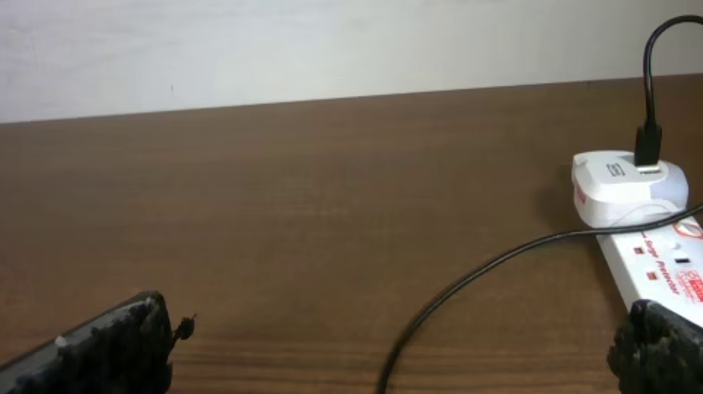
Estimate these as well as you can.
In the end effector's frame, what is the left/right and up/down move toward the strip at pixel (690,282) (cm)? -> Right: 16.8 centimeters; down: 11.5 centimeters
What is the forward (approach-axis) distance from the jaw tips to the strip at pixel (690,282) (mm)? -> 146 millimeters
